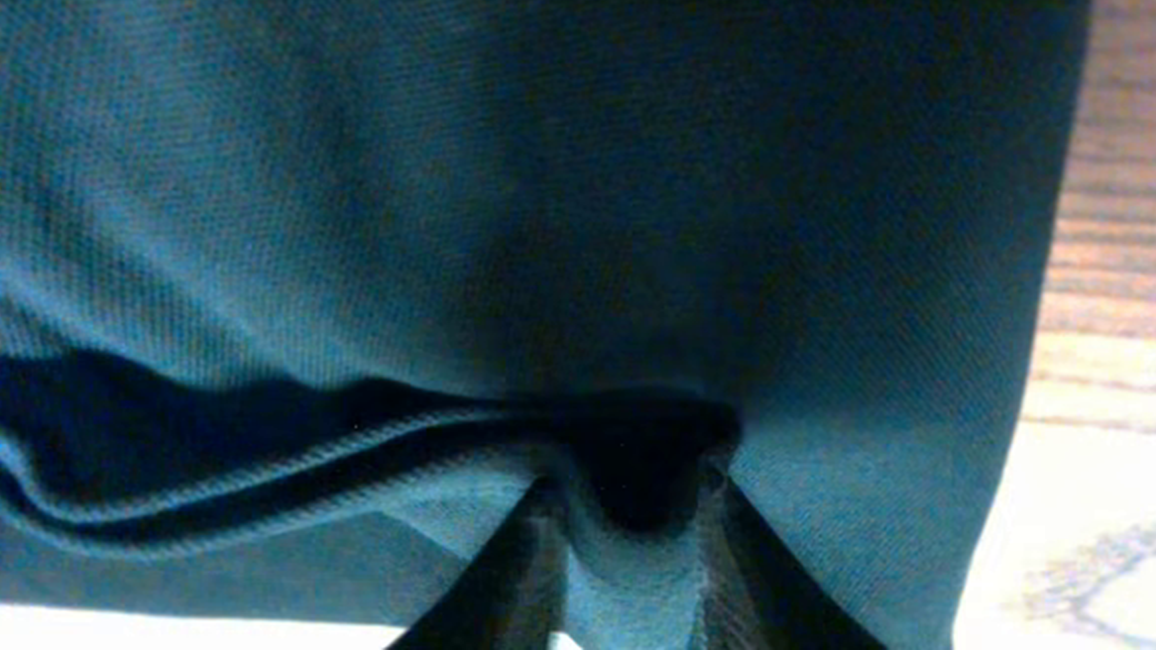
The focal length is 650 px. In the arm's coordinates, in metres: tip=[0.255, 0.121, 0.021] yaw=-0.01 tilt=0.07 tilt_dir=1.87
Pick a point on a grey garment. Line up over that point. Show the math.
Grey garment: pixel (437, 185)
Going straight down, the gripper lands at: (629, 442)
Offset right in the image ≈ -0.030 m
Offset up in the image ≈ 0.046 m
Image right, in the arm's axes = (cos(yaw), sin(yaw)) = (cos(-0.01), sin(-0.01)) = (1.000, -0.010)
Image up, in the arm's axes = (-sin(yaw), cos(yaw)) = (0.010, 1.000)
Move = offset right × image right + offset up × image up = -0.030 × (1.000, -0.010) + 0.046 × (0.010, 1.000) = (-0.030, 0.046) m
New position = tip + move = (0.255, 0.121) + (-0.030, 0.046) = (0.225, 0.167) m
Distance to move = √((-0.030)² + 0.046²) = 0.055 m
Lined up before moving (within 0.02 m)? 0.055 ≥ 0.02, so no
